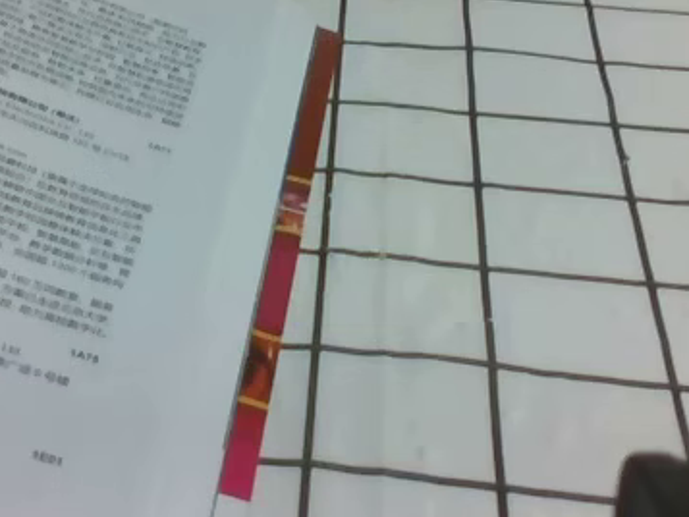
What depth does the camera see point (630, 85) at? Round it. Write numbers in words.

Seventeen inches.

Point (655, 62) and point (49, 369): which of them is farther from the lens?

Point (655, 62).

What depth would a depth sensor at the camera report for point (616, 60)? Round it. Write numbers in words.

Seventeen inches.

How far apart, point to point, are point (95, 207) and point (655, 62)? Round it. Write numbers in words.

Nine inches.

How far into the scene is point (58, 120), counting from the camera? Round it. Write numbers in words.

Fourteen inches.

